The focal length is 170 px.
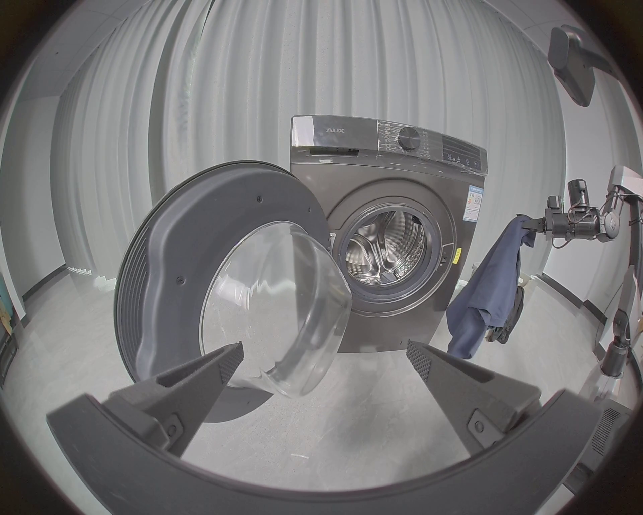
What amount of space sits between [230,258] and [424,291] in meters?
0.618

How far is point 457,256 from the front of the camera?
49.7 cm

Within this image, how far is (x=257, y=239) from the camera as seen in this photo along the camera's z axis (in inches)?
8.34

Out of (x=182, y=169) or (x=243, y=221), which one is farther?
(x=182, y=169)

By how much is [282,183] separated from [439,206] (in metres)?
0.458

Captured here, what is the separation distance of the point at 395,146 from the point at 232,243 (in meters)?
0.430

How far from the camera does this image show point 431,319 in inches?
24.10

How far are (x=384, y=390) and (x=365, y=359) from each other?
0.158 m

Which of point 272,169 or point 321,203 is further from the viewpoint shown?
point 321,203

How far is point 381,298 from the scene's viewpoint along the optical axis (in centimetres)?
57.3

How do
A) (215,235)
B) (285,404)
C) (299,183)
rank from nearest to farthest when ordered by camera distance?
(215,235), (299,183), (285,404)

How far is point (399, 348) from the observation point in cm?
68.3

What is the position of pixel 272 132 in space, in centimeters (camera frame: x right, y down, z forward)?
(-26.3, -67.8, 80.2)

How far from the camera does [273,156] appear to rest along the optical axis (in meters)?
0.858

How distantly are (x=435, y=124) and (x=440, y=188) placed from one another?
757 mm

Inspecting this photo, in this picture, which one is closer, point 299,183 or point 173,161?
point 299,183

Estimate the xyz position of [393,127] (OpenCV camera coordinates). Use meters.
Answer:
(0.184, -0.331, 0.358)

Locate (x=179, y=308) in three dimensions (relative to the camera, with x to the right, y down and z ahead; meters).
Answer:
(-0.136, 0.049, 0.134)

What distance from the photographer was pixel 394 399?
0.501 metres

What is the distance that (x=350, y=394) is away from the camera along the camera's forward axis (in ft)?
1.750

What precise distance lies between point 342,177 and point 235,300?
376 mm

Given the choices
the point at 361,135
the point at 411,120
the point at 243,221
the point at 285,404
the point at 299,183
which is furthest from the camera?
the point at 411,120

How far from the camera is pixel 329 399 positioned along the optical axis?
0.516 m
